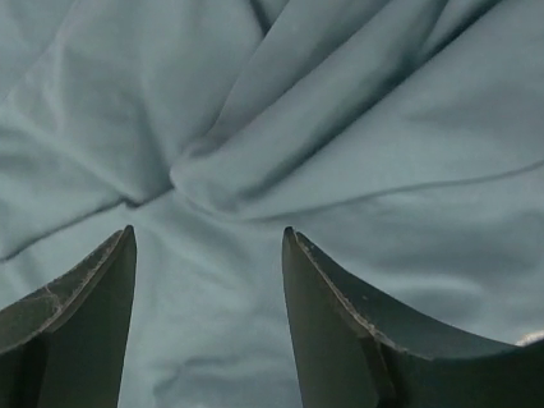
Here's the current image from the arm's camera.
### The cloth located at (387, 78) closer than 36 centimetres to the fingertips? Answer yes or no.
yes

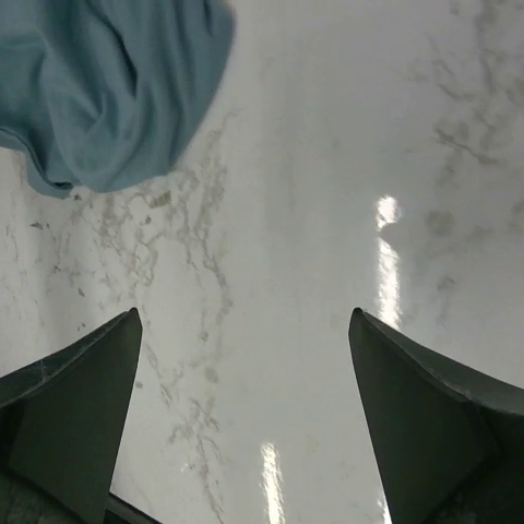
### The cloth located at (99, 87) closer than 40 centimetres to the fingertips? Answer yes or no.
yes

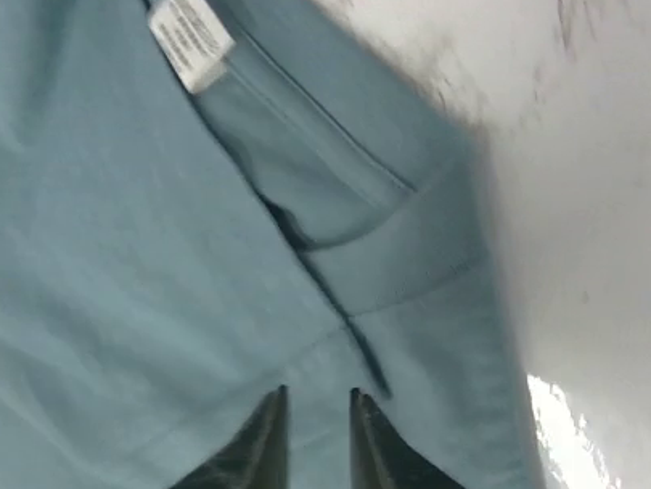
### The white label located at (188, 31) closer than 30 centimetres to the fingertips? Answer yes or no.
yes

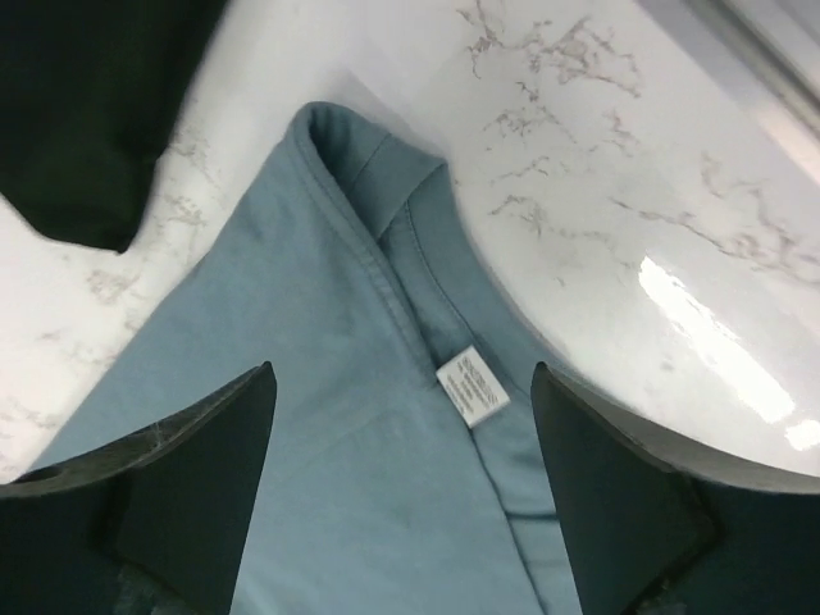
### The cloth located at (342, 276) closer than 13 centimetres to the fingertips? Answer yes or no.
yes

